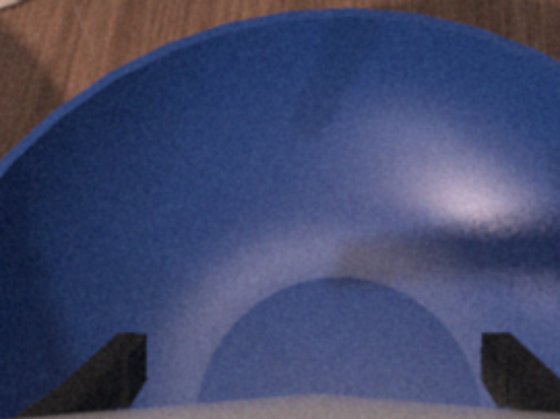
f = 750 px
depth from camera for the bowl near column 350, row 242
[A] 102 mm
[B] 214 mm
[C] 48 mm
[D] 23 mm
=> [B]
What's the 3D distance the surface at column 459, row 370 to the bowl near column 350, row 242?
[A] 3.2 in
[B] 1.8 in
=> [B]
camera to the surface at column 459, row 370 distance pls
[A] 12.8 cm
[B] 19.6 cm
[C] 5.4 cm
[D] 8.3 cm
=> [B]
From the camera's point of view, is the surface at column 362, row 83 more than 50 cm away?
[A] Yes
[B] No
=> [B]
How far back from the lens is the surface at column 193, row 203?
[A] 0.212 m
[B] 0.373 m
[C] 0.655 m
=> [A]
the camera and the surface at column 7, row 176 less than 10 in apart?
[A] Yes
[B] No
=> [A]
